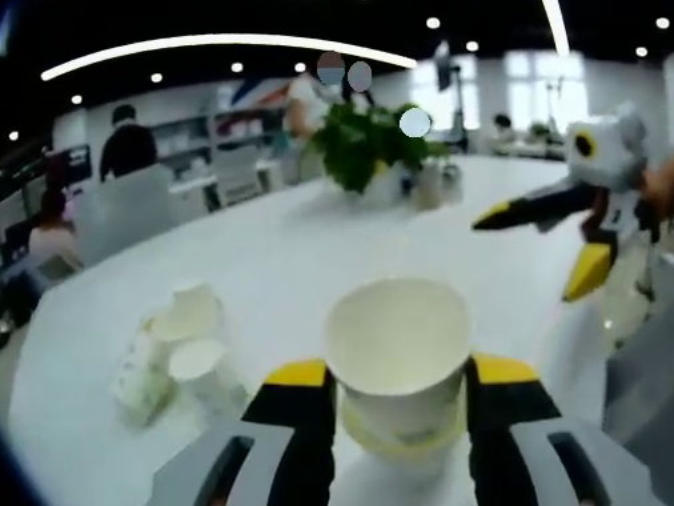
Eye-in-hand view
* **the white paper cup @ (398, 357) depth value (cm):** 9.1
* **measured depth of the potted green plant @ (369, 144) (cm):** 64.2
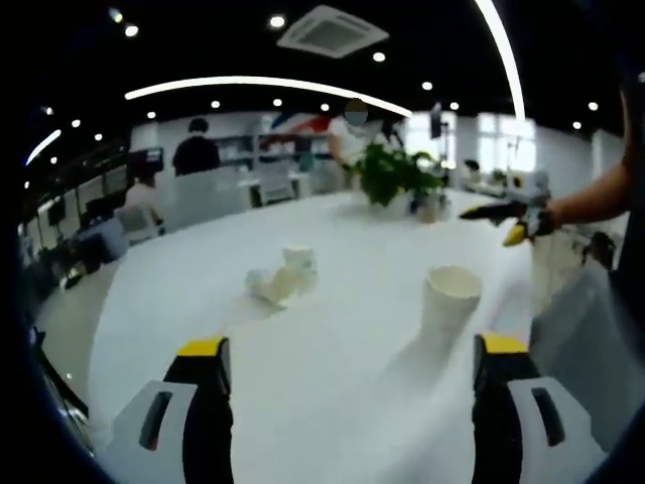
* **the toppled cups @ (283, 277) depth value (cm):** 34.7
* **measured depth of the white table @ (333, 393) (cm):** 20.5
